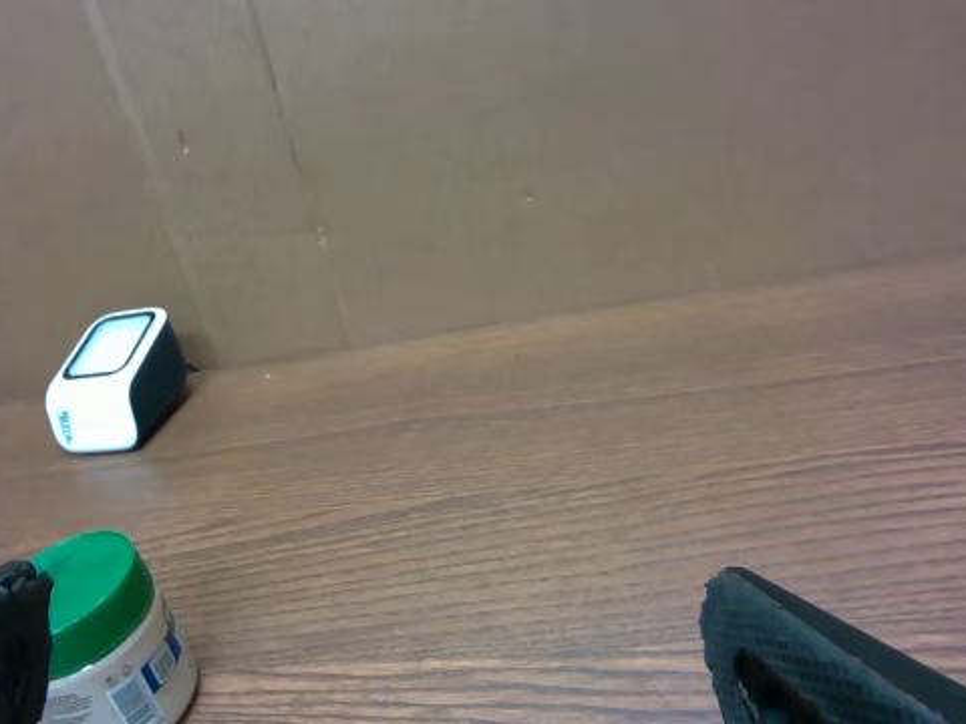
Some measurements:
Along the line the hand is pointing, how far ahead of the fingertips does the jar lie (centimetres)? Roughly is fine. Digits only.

12

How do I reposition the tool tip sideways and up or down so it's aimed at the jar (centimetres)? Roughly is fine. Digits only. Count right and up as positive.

(-12, -16)

